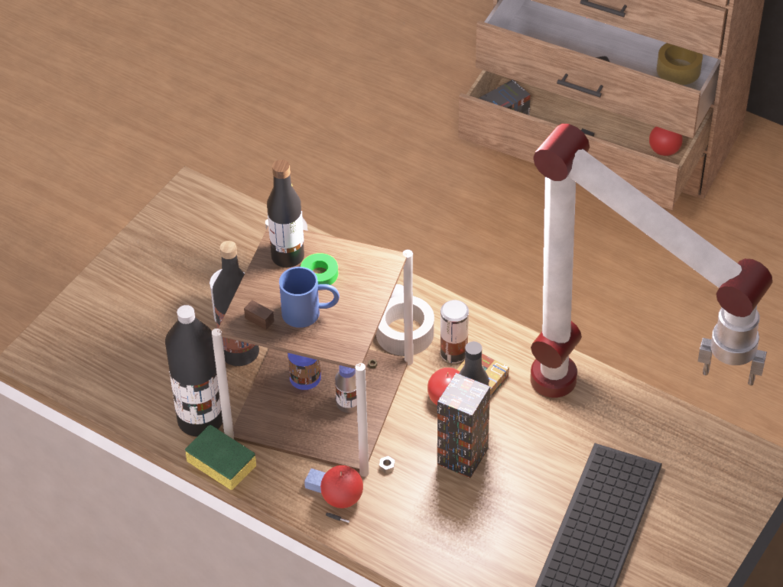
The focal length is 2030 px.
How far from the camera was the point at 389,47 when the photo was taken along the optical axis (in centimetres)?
542.8

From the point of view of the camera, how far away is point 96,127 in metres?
5.24

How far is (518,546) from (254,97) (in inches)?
79.97

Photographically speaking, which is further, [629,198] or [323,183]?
[323,183]

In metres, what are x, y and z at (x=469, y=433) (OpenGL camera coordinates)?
(0.140, -0.250, -3.617)

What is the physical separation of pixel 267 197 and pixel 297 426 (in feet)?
4.53

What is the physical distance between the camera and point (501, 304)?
4.83 meters

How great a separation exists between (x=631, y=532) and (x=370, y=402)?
1.824 ft

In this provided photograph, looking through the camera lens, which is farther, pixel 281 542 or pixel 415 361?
pixel 415 361

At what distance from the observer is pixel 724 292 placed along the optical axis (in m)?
3.35

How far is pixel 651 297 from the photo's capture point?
4.84 metres

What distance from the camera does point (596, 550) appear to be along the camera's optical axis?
3592 mm

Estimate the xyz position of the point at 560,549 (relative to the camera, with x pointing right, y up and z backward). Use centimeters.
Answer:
(29.9, -45.3, -359.5)

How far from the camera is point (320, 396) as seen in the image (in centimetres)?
383.5

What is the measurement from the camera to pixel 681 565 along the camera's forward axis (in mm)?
3589

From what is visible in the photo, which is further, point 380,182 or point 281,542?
point 380,182

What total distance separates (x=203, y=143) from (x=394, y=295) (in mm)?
1385
